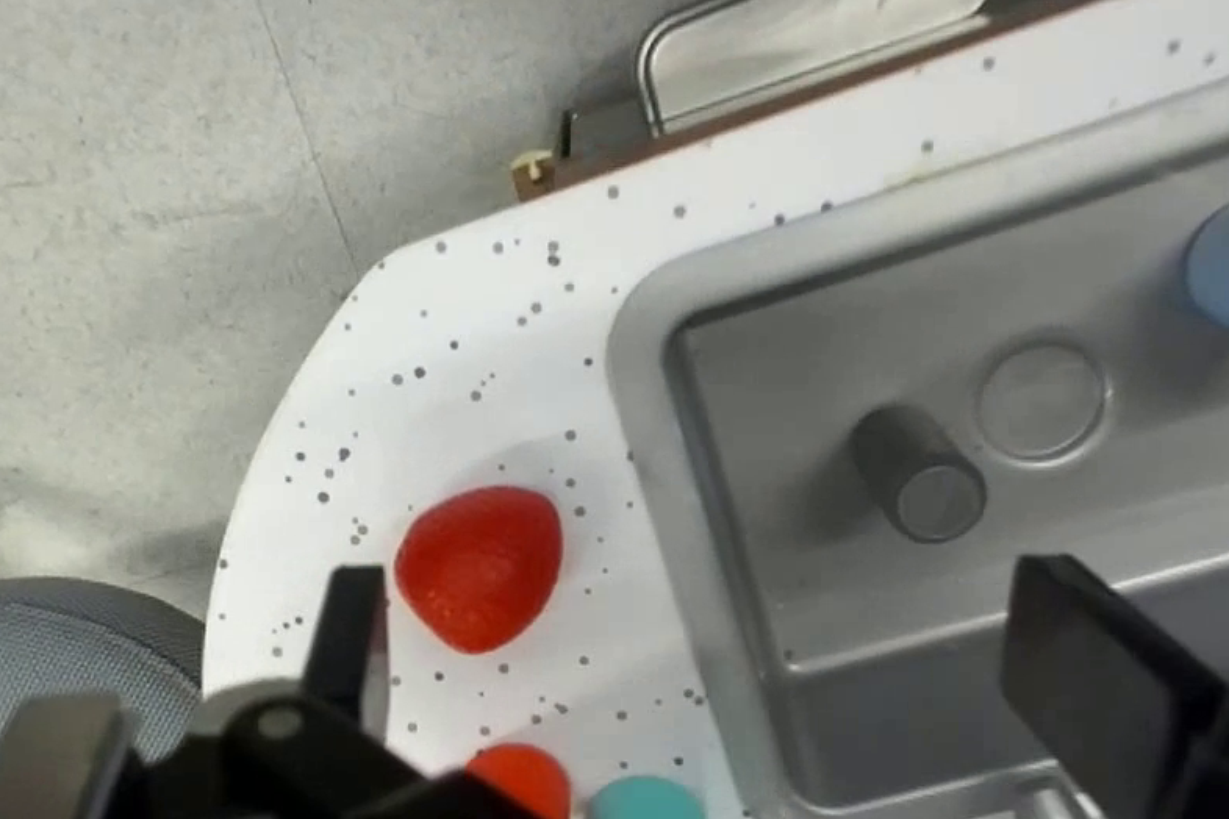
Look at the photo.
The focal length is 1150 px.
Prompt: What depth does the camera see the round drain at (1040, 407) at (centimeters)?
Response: Approximately 37.8cm.

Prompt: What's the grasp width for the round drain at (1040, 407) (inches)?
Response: Approximately 1.6in.

